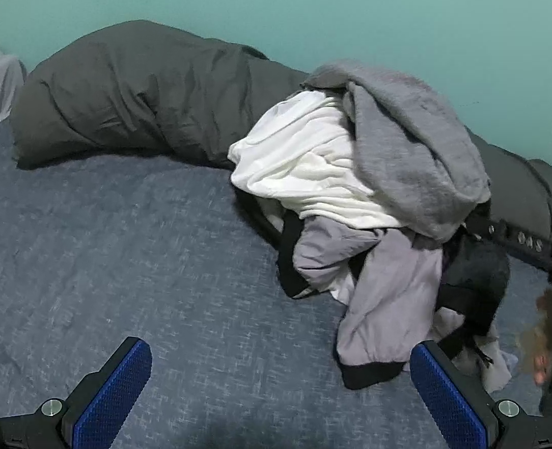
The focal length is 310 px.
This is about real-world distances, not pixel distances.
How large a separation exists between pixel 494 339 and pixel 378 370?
211 mm

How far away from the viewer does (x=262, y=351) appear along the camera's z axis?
349 mm

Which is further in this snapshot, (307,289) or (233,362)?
(307,289)

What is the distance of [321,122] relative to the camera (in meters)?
0.434

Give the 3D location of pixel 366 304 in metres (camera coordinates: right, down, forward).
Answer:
(0.107, 0.092, 0.348)

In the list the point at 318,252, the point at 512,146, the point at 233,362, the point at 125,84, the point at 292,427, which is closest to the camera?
the point at 292,427

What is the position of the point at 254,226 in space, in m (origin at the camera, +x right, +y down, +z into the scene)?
(-0.033, 0.003, 0.496)

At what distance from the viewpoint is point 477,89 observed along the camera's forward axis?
677 millimetres

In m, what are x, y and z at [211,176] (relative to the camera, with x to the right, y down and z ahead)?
(-0.117, -0.087, 0.555)

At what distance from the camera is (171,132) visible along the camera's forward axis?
494 millimetres

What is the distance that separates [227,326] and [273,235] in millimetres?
153

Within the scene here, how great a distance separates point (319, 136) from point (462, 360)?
372 mm

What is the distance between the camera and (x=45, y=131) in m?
0.412

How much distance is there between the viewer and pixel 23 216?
388mm

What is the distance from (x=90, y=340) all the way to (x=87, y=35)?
1.841 ft

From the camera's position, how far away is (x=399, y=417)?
0.315 metres

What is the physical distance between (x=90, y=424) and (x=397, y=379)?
0.394 metres

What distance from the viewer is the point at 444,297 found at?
0.338 meters

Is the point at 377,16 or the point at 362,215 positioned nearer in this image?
the point at 362,215

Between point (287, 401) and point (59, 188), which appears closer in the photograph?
point (287, 401)

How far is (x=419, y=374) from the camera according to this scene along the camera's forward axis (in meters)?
0.100

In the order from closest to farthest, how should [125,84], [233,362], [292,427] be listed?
[292,427] → [233,362] → [125,84]

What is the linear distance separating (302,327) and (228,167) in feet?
1.054
